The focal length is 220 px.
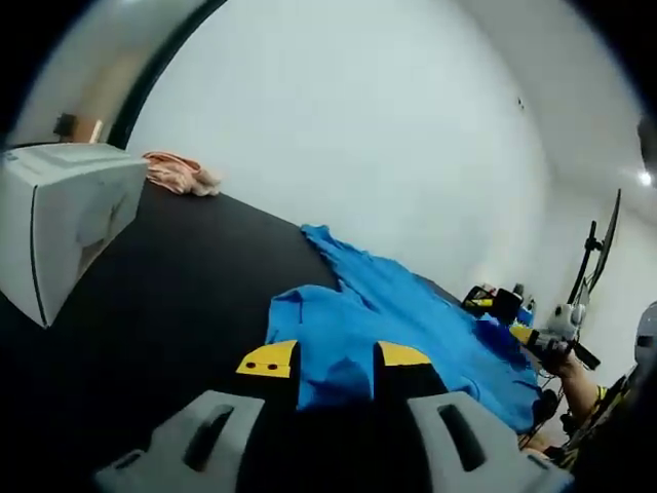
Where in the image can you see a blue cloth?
[411, 318]

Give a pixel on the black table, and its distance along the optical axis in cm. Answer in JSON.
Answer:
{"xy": [185, 287], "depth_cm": 12.8}

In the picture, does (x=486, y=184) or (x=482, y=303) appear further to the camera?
(x=486, y=184)

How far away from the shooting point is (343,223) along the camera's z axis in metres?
0.72

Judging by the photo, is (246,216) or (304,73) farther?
(304,73)

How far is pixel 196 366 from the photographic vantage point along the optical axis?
7.8cm

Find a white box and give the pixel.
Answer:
(62,221)

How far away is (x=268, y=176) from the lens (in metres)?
0.59

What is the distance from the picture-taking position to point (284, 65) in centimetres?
47.2

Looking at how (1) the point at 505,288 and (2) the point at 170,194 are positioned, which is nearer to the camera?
(2) the point at 170,194

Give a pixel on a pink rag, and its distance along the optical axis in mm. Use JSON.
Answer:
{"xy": [180, 175], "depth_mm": 311}

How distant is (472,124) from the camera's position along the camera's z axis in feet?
2.58

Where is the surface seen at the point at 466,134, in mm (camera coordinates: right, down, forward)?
(642, -544, 787)

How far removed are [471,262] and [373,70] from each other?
1.11m

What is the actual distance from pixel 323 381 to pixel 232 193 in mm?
591

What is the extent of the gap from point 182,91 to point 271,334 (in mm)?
696

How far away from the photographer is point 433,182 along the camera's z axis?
799 millimetres

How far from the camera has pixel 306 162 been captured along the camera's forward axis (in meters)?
0.61

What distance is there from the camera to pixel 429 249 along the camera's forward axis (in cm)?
91.1

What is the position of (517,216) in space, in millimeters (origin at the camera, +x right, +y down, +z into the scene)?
(1425, -242, 1200)

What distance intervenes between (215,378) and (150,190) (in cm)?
34.4
